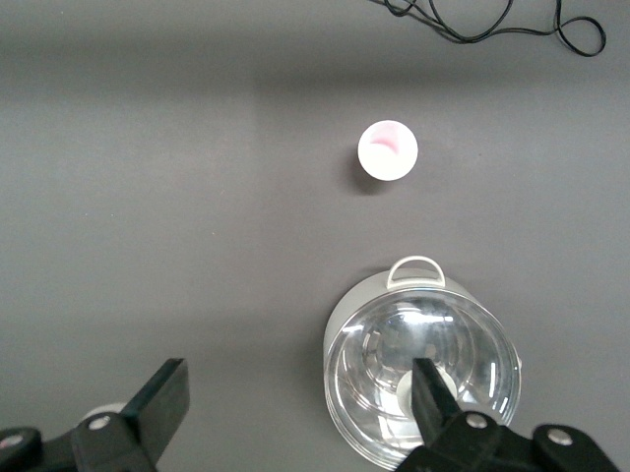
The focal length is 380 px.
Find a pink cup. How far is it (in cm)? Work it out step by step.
Pixel: (389, 150)
Endpoints: (387, 120), (387, 181)
Apparent size = 181 - 120 = 61 px
Physical size ≈ 8.0 cm
Distance = focal length × physical size / apparent size = 380 × 8.0 / 61 = 49.8 cm
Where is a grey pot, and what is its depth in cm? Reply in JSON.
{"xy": [394, 339], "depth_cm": 58.0}
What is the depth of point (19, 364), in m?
0.627
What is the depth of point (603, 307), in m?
0.581
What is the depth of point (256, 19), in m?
0.564
